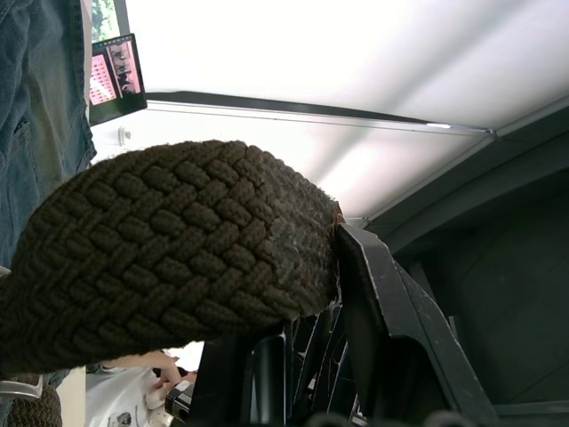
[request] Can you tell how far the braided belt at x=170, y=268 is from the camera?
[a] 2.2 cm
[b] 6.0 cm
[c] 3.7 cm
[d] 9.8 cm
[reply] b
